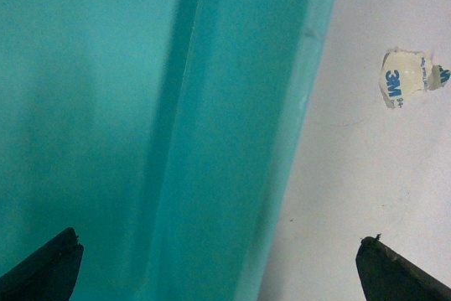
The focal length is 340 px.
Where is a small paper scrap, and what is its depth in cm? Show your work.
Position in the image: (409, 72)
Opposite edges: (380, 86), (431, 60)
Span in pixels = √((431 - 380)² + (86 - 60)²) = 57 px
Physical span ≈ 2.7 cm
Depth = focal length × physical span / span in pixels = 340 × 2.7 / 57 = 16.1 cm
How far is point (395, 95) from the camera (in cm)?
15.8
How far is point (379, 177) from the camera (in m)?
0.165
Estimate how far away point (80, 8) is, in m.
0.137
